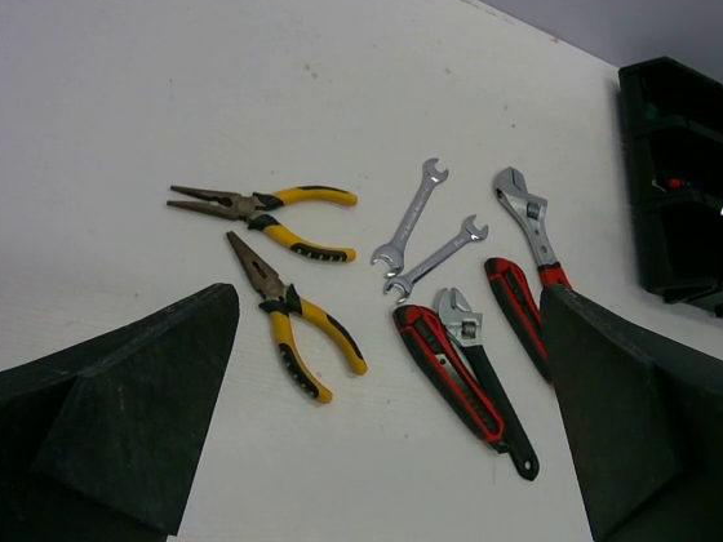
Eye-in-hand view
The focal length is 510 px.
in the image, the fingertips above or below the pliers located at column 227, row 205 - Below
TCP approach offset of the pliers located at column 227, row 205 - 21 cm
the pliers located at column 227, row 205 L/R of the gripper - Left
